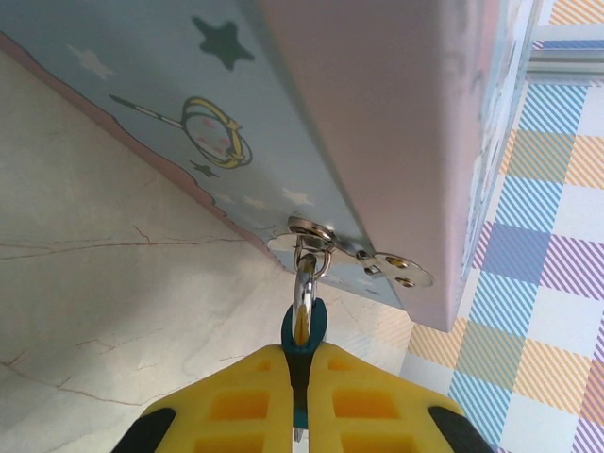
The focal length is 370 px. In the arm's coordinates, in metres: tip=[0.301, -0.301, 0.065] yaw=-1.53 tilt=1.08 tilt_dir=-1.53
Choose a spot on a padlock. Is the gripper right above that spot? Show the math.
Padlock: at (302, 341)
Where the gripper would land: (169, 315)
Gap right in the picture ≈ -0.002 m
Gap up in the picture ≈ 0.010 m (measured parallel to the ground, though from here the point appears below the landing spot)
Picture right, in the arm's axes = (cos(yaw), sin(yaw)) = (cos(-1.53), sin(-1.53)) = (0.041, -0.999)
Picture up, in the arm's axes = (-sin(yaw), cos(yaw)) = (0.999, 0.041)
Move = gap right × picture right + gap up × picture up = -0.002 × (0.041, -0.999) + 0.010 × (0.999, 0.041) = (0.010, 0.002) m
Target = tip + move = (0.301, -0.301) + (0.010, 0.002) = (0.311, -0.299) m
Length of the move = √(0.010² + 0.002²) = 0.010 m
Lined up (within 0.02 m)? 0.010 < 0.02, so yes
